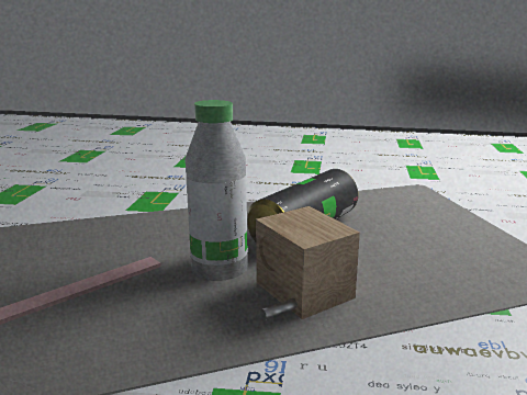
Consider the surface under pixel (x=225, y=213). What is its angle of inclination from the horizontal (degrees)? 90 degrees
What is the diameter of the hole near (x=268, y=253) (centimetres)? 2.8 centimeters
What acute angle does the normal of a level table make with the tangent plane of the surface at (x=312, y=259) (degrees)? 0 degrees
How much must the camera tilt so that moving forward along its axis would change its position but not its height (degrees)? 20 degrees
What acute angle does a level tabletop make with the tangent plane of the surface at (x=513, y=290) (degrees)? 0 degrees
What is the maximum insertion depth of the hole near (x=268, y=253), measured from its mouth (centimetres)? 0.3 centimeters
